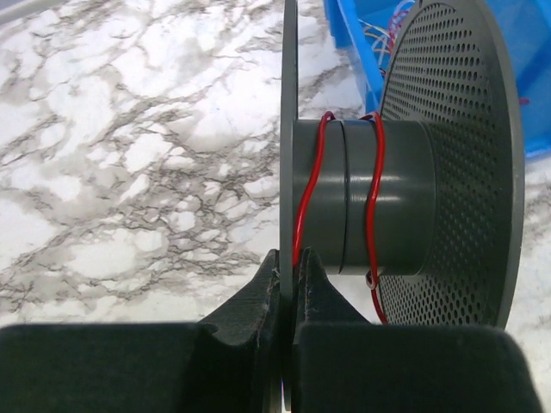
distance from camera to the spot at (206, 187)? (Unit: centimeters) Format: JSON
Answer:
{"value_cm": 41.4}
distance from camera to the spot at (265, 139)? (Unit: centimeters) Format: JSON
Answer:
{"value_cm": 41.1}
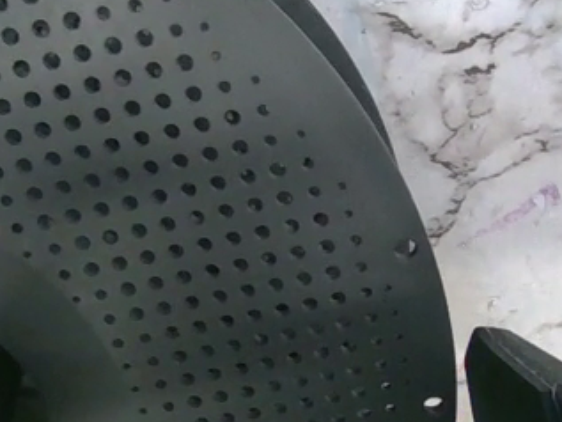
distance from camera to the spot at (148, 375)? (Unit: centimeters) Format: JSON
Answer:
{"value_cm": 12.8}
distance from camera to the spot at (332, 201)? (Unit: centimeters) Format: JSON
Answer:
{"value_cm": 11.7}
